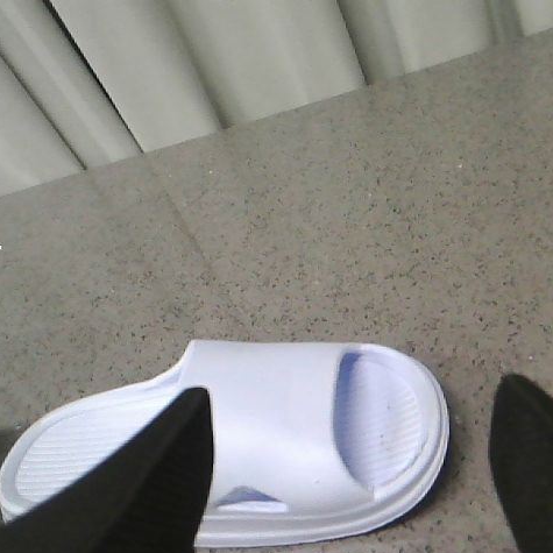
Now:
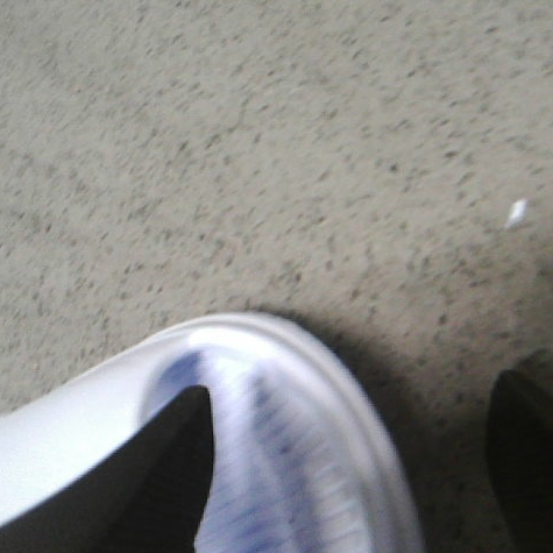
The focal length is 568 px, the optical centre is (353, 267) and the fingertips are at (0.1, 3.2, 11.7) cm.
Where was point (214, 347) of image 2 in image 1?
[372, 353]
